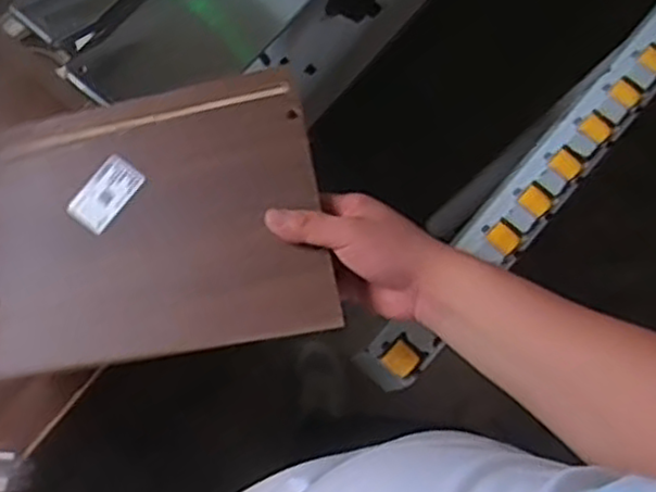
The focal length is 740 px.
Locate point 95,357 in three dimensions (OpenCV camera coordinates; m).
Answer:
(-0.189, 0.091, 0.576)

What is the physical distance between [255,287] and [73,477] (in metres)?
0.834

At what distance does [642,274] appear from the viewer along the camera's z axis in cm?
182.4

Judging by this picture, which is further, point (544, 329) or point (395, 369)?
point (395, 369)

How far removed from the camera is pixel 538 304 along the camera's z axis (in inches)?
21.22

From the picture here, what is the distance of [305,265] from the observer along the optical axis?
22.95 inches

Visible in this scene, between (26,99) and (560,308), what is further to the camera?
(26,99)

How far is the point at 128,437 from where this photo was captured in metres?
1.275

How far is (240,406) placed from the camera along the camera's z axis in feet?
4.320

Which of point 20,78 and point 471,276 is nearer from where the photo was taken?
point 471,276

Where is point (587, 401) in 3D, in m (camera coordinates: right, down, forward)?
(0.154, 0.096, 0.507)

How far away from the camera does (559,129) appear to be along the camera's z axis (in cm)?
77.2

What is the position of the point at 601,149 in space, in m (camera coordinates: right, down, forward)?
(0.246, -0.091, 0.767)

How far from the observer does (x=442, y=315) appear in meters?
0.561

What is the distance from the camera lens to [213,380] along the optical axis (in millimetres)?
1306

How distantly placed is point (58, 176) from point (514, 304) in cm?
36.4

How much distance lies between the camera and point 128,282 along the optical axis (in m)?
0.592

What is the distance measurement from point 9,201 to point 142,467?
82.3cm

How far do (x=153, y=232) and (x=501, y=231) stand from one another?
32.3cm

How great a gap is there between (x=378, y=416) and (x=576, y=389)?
81.3 cm

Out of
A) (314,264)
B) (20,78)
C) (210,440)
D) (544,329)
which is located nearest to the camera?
(544,329)

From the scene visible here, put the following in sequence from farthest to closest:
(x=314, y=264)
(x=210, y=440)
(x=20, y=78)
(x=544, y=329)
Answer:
1. (x=210, y=440)
2. (x=20, y=78)
3. (x=314, y=264)
4. (x=544, y=329)

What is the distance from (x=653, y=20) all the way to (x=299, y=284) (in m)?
0.499
